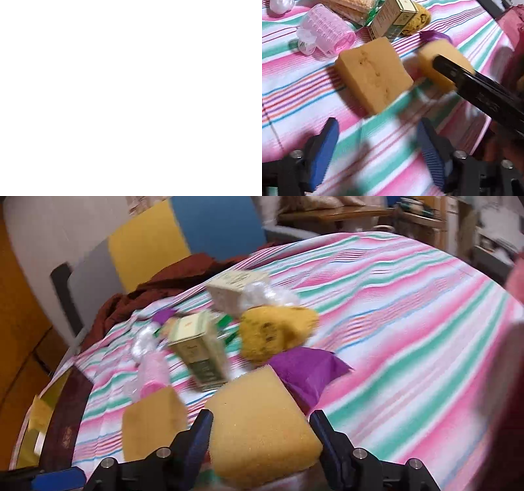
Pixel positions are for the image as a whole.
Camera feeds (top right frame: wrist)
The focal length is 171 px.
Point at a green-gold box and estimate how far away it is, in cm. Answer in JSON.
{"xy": [395, 14], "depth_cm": 19.2}
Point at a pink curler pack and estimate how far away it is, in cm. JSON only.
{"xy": [322, 31], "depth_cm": 18.3}
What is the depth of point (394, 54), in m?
0.188
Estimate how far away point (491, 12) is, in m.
2.020
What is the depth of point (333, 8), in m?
0.242
